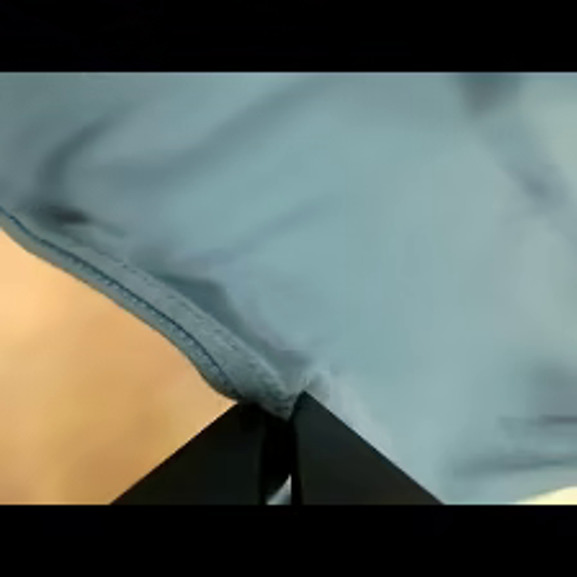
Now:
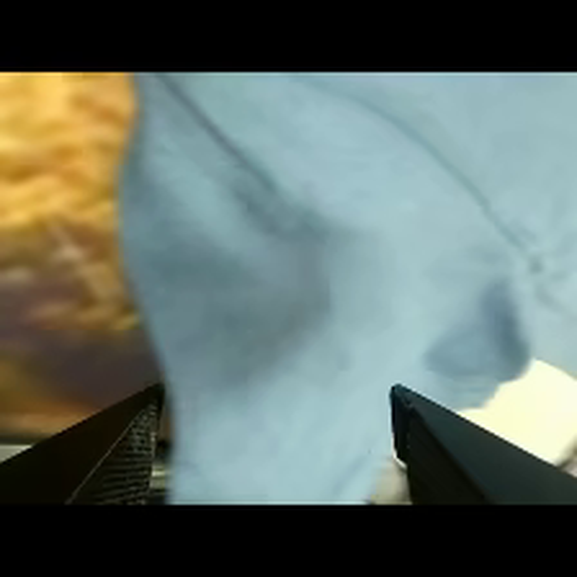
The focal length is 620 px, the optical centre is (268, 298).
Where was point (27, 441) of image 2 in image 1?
out of view
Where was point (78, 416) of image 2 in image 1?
out of view
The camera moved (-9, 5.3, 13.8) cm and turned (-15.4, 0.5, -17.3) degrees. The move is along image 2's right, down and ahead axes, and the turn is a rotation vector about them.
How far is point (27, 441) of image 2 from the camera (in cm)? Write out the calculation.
In image 1: out of view, so can't triangulate
Estimated depth ≈ 17.5 cm
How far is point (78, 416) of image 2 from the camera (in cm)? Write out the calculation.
In image 1: out of view, so can't triangulate
Estimated depth ≈ 18.0 cm
